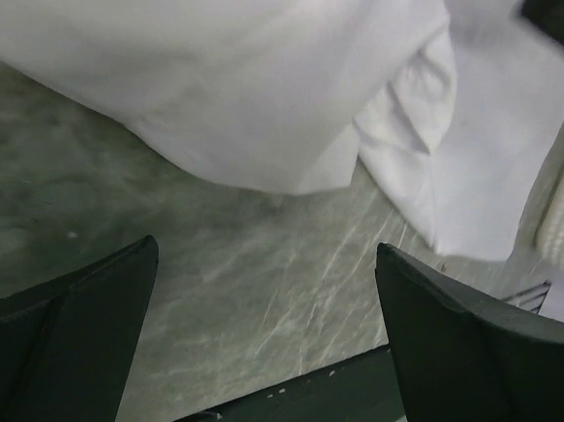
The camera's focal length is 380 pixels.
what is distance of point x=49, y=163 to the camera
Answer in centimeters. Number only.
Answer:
12.8
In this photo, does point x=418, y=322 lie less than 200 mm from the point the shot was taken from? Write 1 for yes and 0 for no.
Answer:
1
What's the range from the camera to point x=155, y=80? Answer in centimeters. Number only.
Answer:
13.9
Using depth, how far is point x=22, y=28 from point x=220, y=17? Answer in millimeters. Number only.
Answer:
66
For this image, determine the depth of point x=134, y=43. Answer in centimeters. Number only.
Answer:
13.0
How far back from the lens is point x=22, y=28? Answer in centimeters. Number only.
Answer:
11.0
